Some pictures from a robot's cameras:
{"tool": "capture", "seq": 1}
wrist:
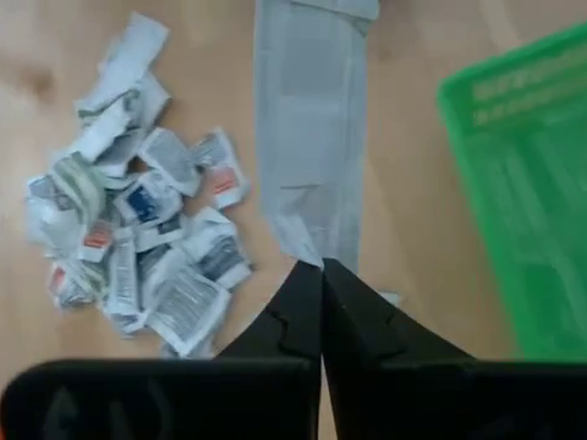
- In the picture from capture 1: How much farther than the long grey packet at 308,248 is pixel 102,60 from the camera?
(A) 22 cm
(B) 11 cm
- A
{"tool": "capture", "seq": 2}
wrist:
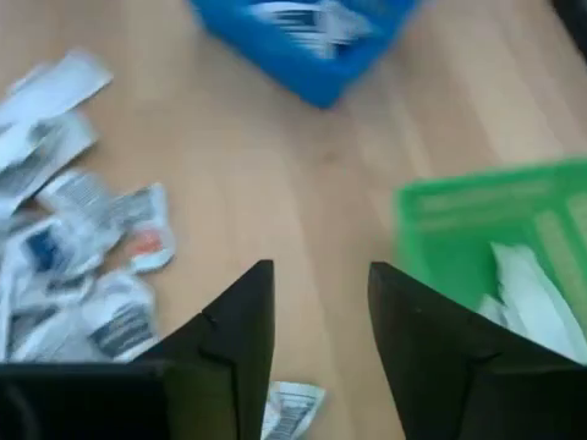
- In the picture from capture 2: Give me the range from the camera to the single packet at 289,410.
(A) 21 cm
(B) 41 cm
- A
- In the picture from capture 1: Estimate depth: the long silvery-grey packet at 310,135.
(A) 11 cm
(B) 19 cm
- A
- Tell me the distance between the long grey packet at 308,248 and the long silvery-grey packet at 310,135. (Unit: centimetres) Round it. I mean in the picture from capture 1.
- 3 cm.
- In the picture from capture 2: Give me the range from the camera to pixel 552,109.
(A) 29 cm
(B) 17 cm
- A
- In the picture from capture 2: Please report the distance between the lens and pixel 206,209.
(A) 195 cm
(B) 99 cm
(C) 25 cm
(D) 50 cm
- C
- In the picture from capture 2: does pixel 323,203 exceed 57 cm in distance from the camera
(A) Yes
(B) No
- B
